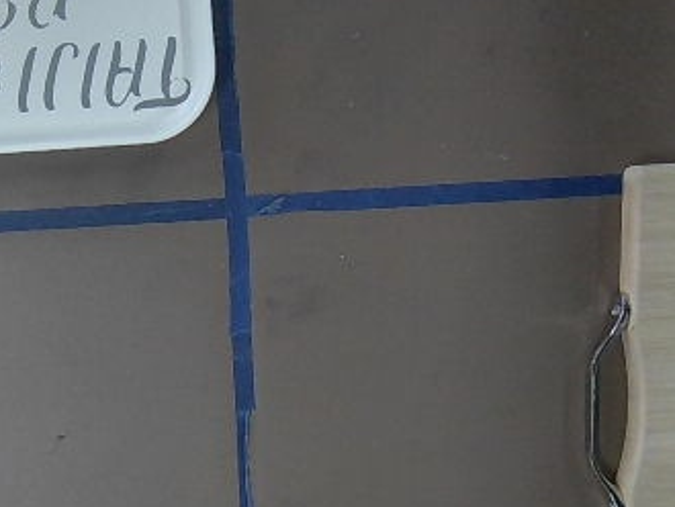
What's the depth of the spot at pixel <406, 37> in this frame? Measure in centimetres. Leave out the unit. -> 46.1
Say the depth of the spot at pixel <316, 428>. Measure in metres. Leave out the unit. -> 0.478
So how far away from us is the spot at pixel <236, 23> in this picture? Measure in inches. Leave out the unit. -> 17.7
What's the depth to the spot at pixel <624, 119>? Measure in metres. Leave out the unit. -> 0.479
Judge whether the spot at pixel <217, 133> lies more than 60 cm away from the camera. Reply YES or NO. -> NO
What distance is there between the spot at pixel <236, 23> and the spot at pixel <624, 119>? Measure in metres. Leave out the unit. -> 0.192
